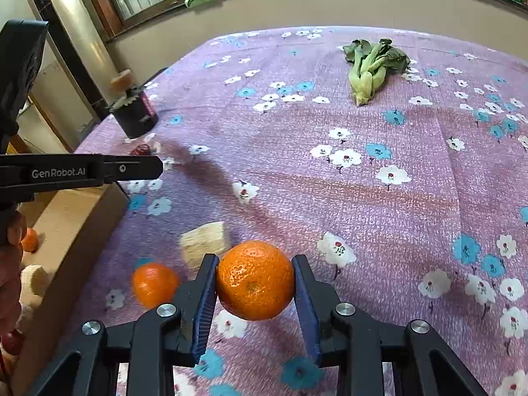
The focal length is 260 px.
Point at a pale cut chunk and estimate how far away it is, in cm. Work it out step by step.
Position in the image: (205, 240)
Endpoints: (181, 257), (228, 228)
Span in the image = sqrt((228 - 181)^2 + (257 - 228)^2) = 55 px
True span ≈ 3.6 cm
Distance = focal length * true span / span in the image = 260 * 3.6 / 55 = 17.0 cm
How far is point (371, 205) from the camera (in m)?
0.168
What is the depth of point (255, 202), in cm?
18.7
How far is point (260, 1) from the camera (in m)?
0.987
